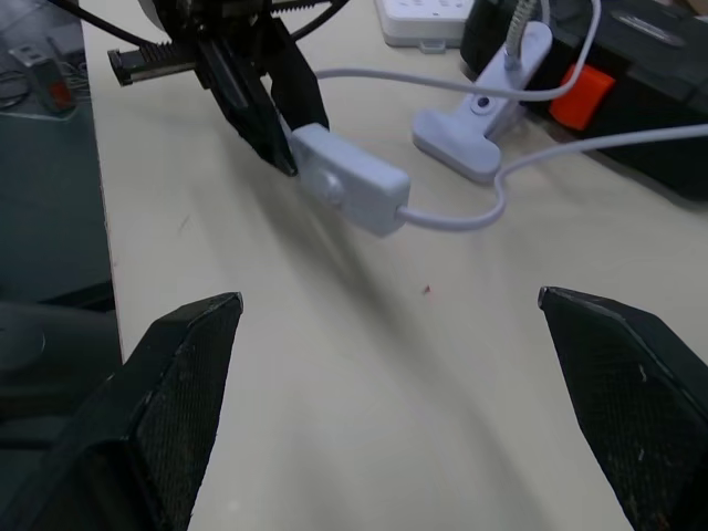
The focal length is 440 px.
(1) Point x=108, y=395 or point x=471, y=450: which one is farther away from the camera?
Solution: point x=471, y=450
(2) Could you figure out which of point x=576, y=199 and the switch at x=349, y=190 is farther away?
Solution: point x=576, y=199
(3) Which of the two, point x=449, y=399 or point x=45, y=382, is further from the camera?
Solution: point x=45, y=382
